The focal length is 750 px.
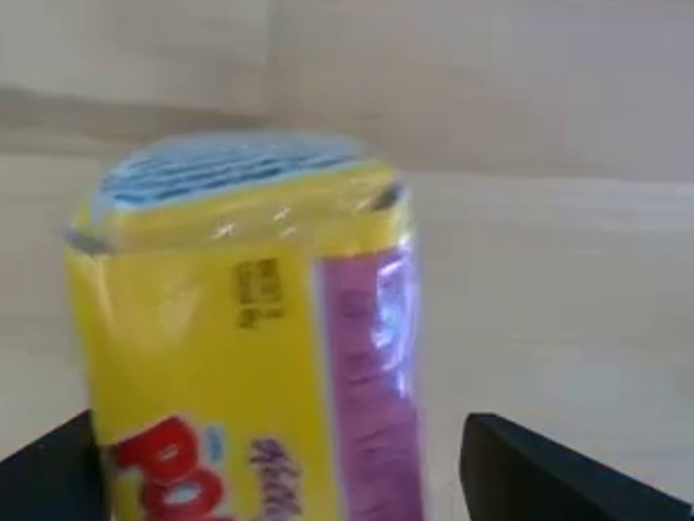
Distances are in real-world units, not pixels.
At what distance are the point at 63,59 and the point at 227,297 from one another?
0.135 meters

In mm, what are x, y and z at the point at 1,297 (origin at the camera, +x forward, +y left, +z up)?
(199, 98, -10)

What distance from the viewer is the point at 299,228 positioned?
0.273 ft

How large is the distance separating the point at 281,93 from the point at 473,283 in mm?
75

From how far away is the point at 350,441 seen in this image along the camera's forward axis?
8.8 cm

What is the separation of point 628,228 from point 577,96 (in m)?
0.039

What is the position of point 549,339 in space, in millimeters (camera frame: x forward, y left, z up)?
(226, -56, -23)

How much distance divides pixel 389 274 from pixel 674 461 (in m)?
0.188

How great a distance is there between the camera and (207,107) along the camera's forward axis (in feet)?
0.650

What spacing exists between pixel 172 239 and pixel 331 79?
0.420 ft

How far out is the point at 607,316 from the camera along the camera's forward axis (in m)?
0.227

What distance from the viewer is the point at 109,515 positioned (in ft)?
0.307

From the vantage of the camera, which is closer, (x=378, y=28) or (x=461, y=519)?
(x=378, y=28)

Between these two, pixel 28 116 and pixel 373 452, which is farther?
pixel 28 116

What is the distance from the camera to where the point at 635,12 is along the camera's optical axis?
21.0 centimetres

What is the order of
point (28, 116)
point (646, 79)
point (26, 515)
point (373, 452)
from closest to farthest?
1. point (26, 515)
2. point (373, 452)
3. point (28, 116)
4. point (646, 79)

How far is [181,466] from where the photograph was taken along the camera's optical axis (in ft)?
0.282

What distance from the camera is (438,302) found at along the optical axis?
219mm

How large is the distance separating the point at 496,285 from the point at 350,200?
14.2 centimetres

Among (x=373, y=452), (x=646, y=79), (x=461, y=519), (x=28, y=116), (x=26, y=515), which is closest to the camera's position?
(x=26, y=515)

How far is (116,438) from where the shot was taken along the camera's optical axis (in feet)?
0.282

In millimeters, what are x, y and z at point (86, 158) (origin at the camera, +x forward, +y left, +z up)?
(196, 70, 28)

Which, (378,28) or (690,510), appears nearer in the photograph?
(690,510)
